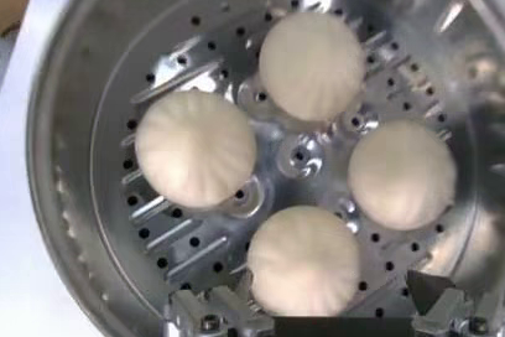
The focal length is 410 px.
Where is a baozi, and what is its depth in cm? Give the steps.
Location: (306, 260)
Edges: (248, 260), (359, 260)
Size in the image = 359 − 248 = 111 px
True size ≈ 6.9 cm
Distance from the camera = focal length × true size / size in the image = 410 × 6.9 / 111 = 25.5 cm
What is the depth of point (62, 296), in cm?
38.6
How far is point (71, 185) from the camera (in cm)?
23.5
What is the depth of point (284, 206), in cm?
29.1
